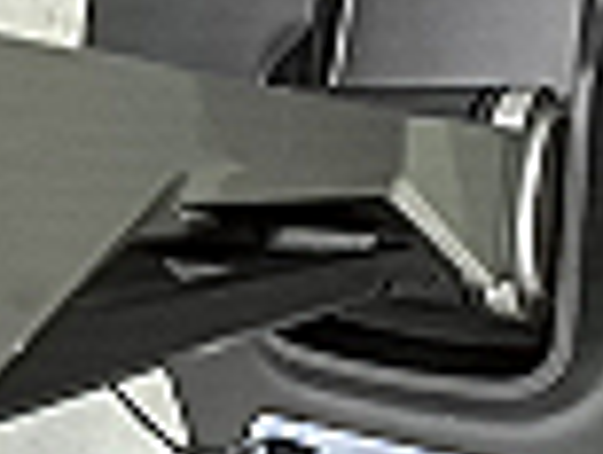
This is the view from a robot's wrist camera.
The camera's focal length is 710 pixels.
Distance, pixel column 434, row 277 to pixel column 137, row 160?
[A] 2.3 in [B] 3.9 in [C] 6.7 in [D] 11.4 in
C
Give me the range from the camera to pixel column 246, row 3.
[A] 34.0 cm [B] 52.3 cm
B
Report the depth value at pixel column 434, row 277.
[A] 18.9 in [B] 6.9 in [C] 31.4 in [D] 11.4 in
D
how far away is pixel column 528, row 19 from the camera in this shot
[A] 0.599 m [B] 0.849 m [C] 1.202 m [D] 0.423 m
D
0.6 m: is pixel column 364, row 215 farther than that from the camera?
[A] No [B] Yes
A
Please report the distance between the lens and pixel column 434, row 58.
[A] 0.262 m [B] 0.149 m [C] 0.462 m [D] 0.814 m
C
